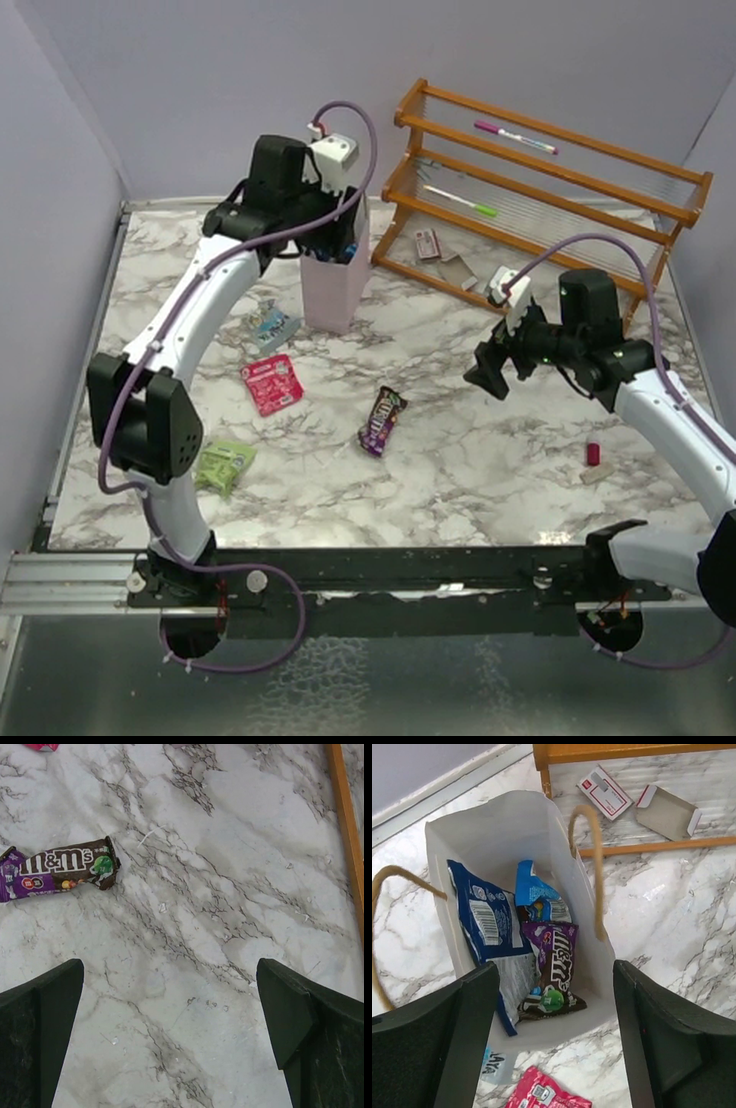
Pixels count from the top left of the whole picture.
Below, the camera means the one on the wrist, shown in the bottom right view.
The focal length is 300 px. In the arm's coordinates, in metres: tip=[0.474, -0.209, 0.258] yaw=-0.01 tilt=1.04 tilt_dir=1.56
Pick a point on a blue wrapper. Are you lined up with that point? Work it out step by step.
Blue wrapper: pixel (536, 890)
Spot straight below the gripper: (560, 973)
Offset right in the picture ≈ -0.024 m
Offset up in the picture ≈ 0.080 m
Picture right, in the arm's axes = (cos(yaw), sin(yaw)) = (cos(-0.01), sin(-0.01)) = (1.000, -0.010)
Picture up, in the arm's axes = (-sin(yaw), cos(yaw)) = (0.010, 1.000)
Move = offset right × picture right + offset up × picture up = -0.024 × (1.000, -0.010) + 0.080 × (0.010, 1.000) = (-0.023, 0.080) m
New position = tip + move = (0.474, -0.209) + (-0.023, 0.080) = (0.451, -0.129) m
Length of the move = √((-0.023)² + 0.080²) = 0.083 m
Lined up (within 0.02 m)? 0.083 ≥ 0.02, so no
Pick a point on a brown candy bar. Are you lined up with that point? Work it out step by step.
Brown candy bar: pixel (554, 959)
Spot straight below the gripper: (560, 973)
Offset right in the picture ≈ -0.006 m
Offset up in the picture ≈ 0.013 m
Picture right, in the arm's axes = (cos(yaw), sin(yaw)) = (cos(-0.01), sin(-0.01)) = (1.000, -0.010)
Picture up, in the arm's axes = (-sin(yaw), cos(yaw)) = (0.010, 1.000)
Move = offset right × picture right + offset up × picture up = -0.006 × (1.000, -0.010) + 0.013 × (0.010, 1.000) = (-0.006, 0.013) m
New position = tip + move = (0.474, -0.209) + (-0.006, 0.013) = (0.468, -0.196) m
Length of the move = √((-0.006)² + 0.013²) = 0.014 m
Lined up (within 0.02 m)? 0.014 < 0.02, so yes
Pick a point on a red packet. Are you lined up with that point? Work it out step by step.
Red packet: pixel (548, 1094)
Spot straight below the gripper: (560, 973)
Offset right in the picture ≈ -0.019 m
Offset up in the picture ≈ -0.143 m
Picture right, in the arm's axes = (cos(yaw), sin(yaw)) = (cos(-0.01), sin(-0.01)) = (1.000, -0.010)
Picture up, in the arm's axes = (-sin(yaw), cos(yaw)) = (0.010, 1.000)
Move = offset right × picture right + offset up × picture up = -0.019 × (1.000, -0.010) + (-0.143) × (0.010, 1.000) = (-0.020, -0.143) m
New position = tip + move = (0.474, -0.209) + (-0.020, -0.143) = (0.454, -0.352) m
Length of the move = √((-0.020)² + (-0.143)²) = 0.144 m
Lined up (within 0.02 m)? 0.144 ≥ 0.02, so no
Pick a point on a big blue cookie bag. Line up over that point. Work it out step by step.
Big blue cookie bag: pixel (479, 920)
Spot straight below the gripper: (560, 973)
Offset right in the picture ≈ -0.062 m
Offset up in the picture ≈ 0.040 m
Picture right, in the arm's axes = (cos(yaw), sin(yaw)) = (cos(-0.01), sin(-0.01)) = (1.000, -0.010)
Picture up, in the arm's axes = (-sin(yaw), cos(yaw)) = (0.010, 1.000)
Move = offset right × picture right + offset up × picture up = -0.062 × (1.000, -0.010) + 0.040 × (0.010, 1.000) = (-0.062, 0.041) m
New position = tip + move = (0.474, -0.209) + (-0.062, 0.041) = (0.412, -0.168) m
Length of the move = √((-0.062)² + 0.041²) = 0.074 m
Lined up already (within 0.02 m)? 0.074 ≥ 0.02, so no
